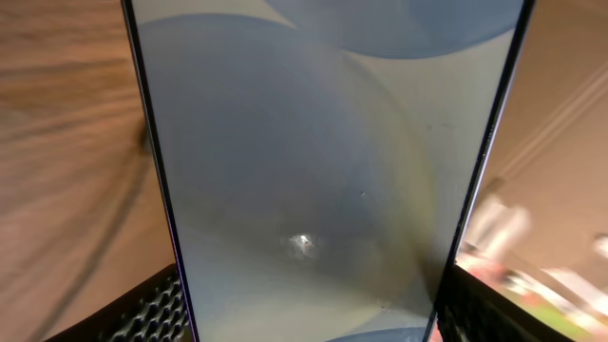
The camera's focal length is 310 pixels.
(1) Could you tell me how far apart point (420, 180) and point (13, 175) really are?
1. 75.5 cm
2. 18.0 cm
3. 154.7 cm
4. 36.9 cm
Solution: 2. 18.0 cm
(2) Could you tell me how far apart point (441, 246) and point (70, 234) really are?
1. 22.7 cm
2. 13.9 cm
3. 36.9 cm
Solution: 1. 22.7 cm
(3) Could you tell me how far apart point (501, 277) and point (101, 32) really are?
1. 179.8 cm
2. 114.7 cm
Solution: 2. 114.7 cm
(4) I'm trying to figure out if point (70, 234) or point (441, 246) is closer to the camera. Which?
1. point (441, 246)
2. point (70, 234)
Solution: 1. point (441, 246)
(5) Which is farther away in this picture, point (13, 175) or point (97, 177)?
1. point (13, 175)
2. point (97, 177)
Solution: 2. point (97, 177)
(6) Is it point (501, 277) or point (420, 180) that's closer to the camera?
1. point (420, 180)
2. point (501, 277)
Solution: 1. point (420, 180)
